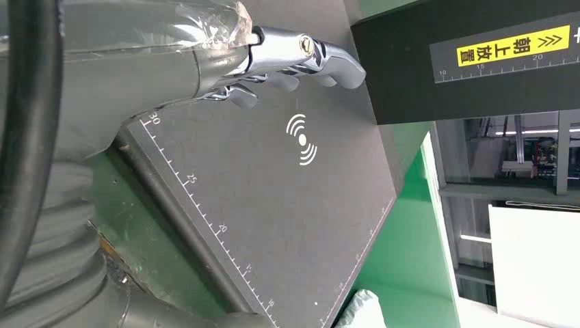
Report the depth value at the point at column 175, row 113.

173 mm.

